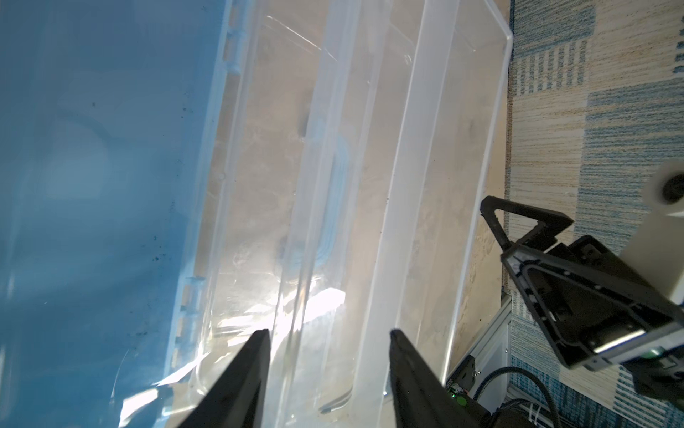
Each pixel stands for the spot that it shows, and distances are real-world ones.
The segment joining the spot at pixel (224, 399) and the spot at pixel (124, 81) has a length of 16.9 cm.
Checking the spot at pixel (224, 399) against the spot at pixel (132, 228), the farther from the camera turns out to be the spot at pixel (132, 228).
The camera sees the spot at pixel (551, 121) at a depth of 46.3 cm.
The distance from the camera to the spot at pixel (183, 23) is 15.4 cm.
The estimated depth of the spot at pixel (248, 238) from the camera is 19.8 cm.
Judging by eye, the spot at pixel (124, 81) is 14.1 cm from the camera.
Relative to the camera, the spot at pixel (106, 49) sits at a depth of 13.4 cm.
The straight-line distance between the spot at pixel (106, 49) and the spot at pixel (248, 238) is 13.8 cm.
